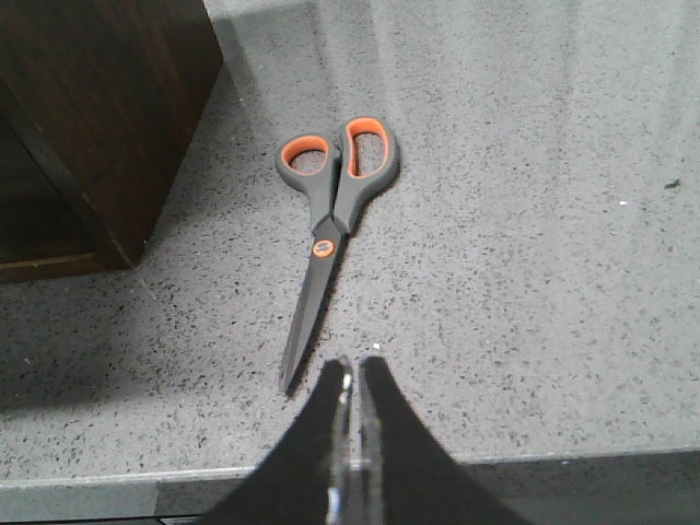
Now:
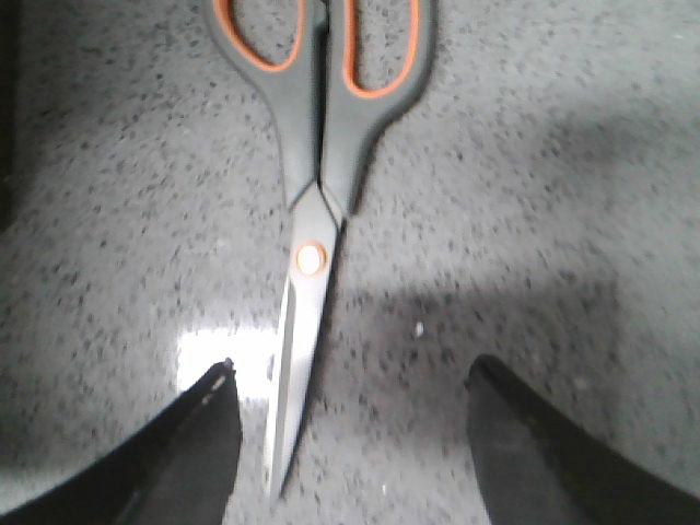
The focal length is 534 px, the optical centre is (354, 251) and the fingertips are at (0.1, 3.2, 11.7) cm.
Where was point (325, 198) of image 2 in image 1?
[335, 224]
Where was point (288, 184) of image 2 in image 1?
[313, 221]
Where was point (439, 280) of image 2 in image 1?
[408, 261]
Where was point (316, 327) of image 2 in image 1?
[325, 282]
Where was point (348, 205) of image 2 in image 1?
[349, 225]
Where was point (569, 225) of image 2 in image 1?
[486, 227]
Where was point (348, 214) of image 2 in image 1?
[349, 231]
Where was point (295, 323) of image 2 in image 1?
[312, 282]
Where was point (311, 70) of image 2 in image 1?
[330, 172]
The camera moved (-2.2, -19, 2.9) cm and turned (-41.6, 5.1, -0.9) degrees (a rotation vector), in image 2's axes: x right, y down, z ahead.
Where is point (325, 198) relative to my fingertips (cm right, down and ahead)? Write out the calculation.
Same point in image 1: (335, 224)
Lens distortion: small
Corrected for the turn = (335, 224) rotated by (41.6, -5.1, 0.9) degrees = (272, -278)
Shift in y = -278 - 198 = -476 px
Pixels from centre = -278 - 251 = -529 px
Depth = (focal length · move down - pixels from centre · move ahead) / shift = (534 · (-19) - (-529) · 2.9) / (-476) = (-10146 - (-1534.1)) / (-476) = -8611.9 / (-476) = 18.1 cm
Right of the camera = (x - centre x) · depth / focal length = (325 - 354) · 18.1 / 534 = -1.0 cm
Down from the camera = (y - centre y) · depth / focal length = (198 - 251) · 18.1 / 534 = -1.8 cm
Offset = (right, down, depth) - fingertips = (-1.0, -1.8, 18.1) - (0.1, 3.2, 11.7) = (-1.1, -5.0, 6.4) cm
Would closing now pinch that exact spot? no
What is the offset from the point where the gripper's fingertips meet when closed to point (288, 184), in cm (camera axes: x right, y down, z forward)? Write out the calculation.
Same point in image 1: (313, 221)
Lens distortion: small
Corrected for the turn = (313, 221) rotated by (41.6, -5.1, 0.9) degrees = (240, -286)
Shift in y = -286 - 184 = -470 px
Pixels from centre = -286 - 251 = -537 px
Depth = (focal length · move down - pixels from centre · move ahead) / shift = (534 · (-19) - (-537) · 2.9) / (-470) = (-10146 - (-1557.3)) / (-470) = -8588.7 / (-470) = 18.3 cm
Right of the camera = (x - centre x) · depth / focal length = (288 - 354) · 18.3 / 534 = -2.3 cm
Down from the camera = (y - centre y) · depth / focal length = (184 - 251) · 18.3 / 534 = -2.3 cm
Offset = (right, down, depth) - fingertips = (-2.3, -2.3, 18.3) - (0.1, 3.2, 11.7) = (-2.4, -5.5, 6.6) cm
Would closing now pinch that exact spot? no
